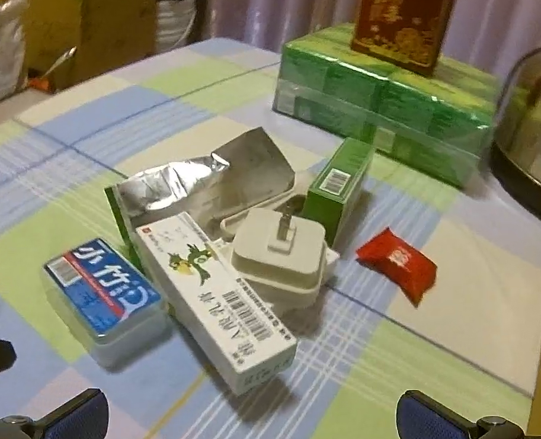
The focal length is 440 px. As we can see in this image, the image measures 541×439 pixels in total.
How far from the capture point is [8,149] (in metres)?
0.43

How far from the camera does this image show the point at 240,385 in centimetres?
22.1

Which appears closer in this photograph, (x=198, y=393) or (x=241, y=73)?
(x=198, y=393)

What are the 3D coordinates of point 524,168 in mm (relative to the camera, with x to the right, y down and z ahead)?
(322, -76, 499)

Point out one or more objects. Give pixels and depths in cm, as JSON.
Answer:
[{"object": "white plug adapter", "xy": [281, 251], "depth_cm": 28.2}, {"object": "red sachet", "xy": [396, 257], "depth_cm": 34.7}, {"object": "small green box", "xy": [340, 189], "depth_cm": 34.7}]

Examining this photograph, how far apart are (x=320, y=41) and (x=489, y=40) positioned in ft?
3.35

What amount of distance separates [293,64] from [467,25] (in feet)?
3.54

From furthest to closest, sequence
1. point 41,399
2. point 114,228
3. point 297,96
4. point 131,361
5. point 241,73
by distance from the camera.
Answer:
1. point 241,73
2. point 297,96
3. point 114,228
4. point 131,361
5. point 41,399

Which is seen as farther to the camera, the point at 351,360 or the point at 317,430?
the point at 351,360

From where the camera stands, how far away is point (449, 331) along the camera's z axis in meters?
0.32

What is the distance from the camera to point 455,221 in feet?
1.45

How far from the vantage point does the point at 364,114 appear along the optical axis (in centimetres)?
50.6

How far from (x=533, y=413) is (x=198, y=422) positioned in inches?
9.37

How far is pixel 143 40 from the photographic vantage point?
136.5 centimetres

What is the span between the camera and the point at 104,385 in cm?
24.0

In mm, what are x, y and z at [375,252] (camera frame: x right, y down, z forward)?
(86, 26, 357)

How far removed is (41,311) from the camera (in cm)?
27.5

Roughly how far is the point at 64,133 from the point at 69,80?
79.9cm
